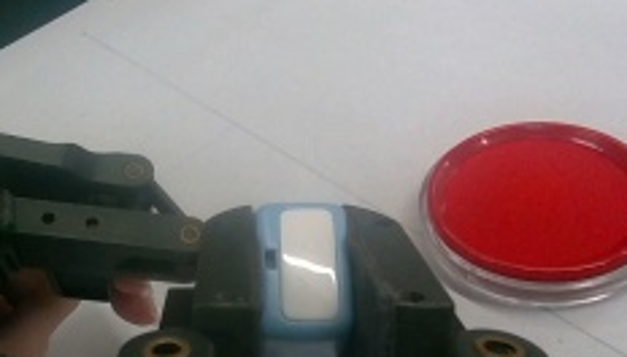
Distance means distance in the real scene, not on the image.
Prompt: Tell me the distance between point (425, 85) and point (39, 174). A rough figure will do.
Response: Approximately 21 cm.

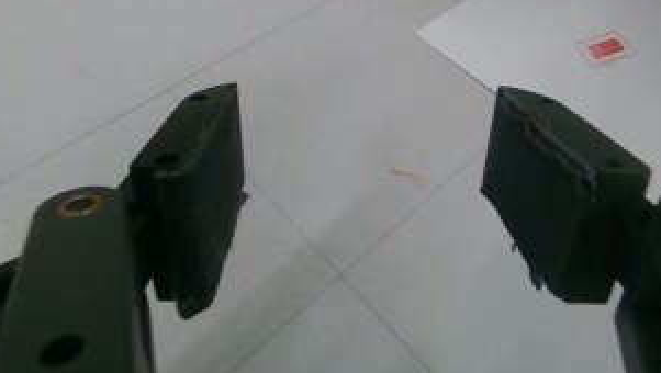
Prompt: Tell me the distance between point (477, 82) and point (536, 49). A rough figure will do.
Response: Approximately 3 cm.

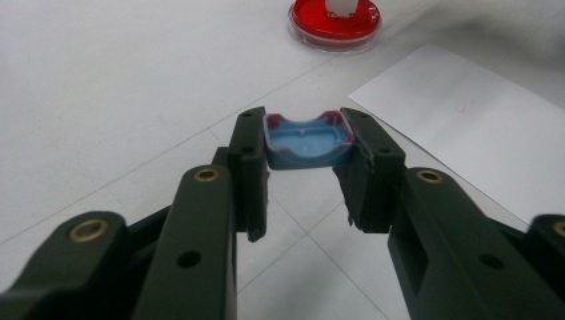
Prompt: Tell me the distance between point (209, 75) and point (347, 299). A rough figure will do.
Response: Approximately 17 cm.

